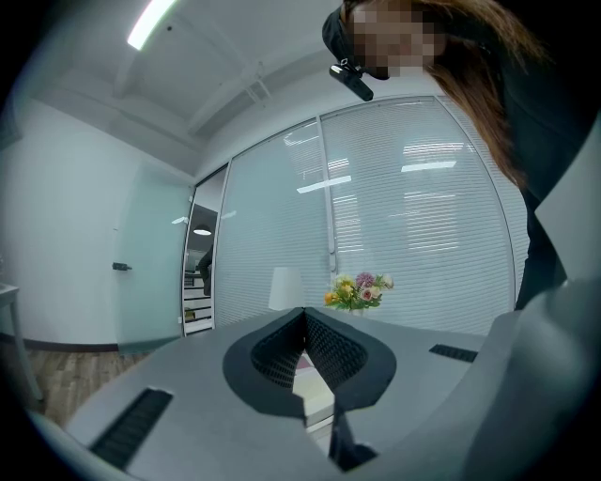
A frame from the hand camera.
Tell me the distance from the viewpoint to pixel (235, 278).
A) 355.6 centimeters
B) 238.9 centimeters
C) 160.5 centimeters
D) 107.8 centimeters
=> D) 107.8 centimeters
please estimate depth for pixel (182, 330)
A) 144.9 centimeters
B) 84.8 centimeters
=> A) 144.9 centimeters
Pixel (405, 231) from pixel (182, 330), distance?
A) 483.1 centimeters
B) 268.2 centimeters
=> B) 268.2 centimeters
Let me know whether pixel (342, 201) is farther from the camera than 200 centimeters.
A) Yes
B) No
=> B) No
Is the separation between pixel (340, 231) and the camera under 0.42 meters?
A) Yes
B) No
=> B) No
